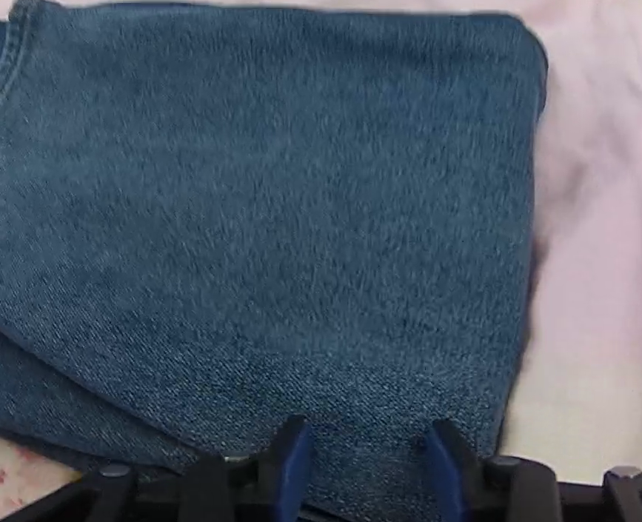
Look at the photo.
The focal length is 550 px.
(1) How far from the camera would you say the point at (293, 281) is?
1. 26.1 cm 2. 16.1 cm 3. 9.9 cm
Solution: 2. 16.1 cm
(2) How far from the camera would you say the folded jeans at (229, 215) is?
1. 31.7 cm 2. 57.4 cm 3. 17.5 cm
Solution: 3. 17.5 cm
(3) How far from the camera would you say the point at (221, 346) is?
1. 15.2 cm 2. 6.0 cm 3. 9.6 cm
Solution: 1. 15.2 cm
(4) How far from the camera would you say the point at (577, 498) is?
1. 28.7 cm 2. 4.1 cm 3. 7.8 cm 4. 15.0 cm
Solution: 3. 7.8 cm
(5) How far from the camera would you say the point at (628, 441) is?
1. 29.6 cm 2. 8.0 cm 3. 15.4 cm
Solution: 3. 15.4 cm
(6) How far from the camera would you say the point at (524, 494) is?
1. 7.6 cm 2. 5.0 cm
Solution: 1. 7.6 cm
